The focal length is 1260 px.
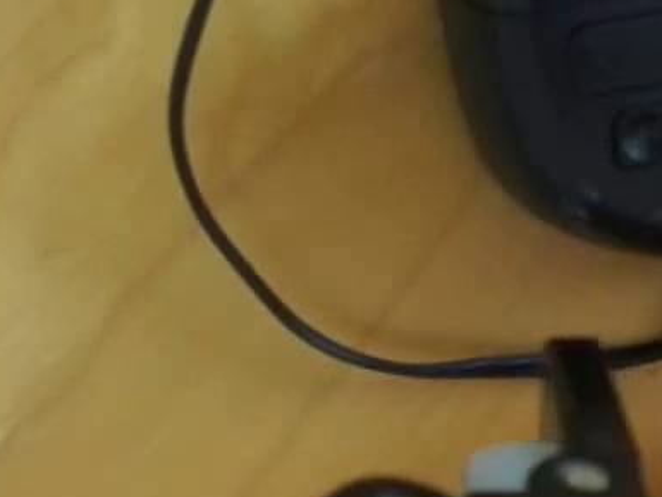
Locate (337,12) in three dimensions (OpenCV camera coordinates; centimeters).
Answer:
(0.2, -4.6, 24.8)

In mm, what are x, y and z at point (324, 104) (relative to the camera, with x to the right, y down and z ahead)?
(-1, -29, 252)

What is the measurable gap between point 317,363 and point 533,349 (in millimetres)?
46

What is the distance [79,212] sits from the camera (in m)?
0.253

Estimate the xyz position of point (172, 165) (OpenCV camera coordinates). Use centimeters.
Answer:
(-3.1, -1.6, 25.2)

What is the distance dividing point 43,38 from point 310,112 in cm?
5.3

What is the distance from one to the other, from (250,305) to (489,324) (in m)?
0.050

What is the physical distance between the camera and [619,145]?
219mm

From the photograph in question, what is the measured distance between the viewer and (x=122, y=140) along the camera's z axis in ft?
0.822

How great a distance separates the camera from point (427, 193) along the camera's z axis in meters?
0.257

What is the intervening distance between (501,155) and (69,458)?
0.111 metres

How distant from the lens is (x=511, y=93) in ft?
0.706

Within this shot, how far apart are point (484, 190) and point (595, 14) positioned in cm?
5.5

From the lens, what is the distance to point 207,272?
25.8 cm

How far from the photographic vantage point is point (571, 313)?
0.265 meters

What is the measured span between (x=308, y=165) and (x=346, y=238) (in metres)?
0.017

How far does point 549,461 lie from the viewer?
0.425 feet

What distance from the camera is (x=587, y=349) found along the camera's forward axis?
159 millimetres
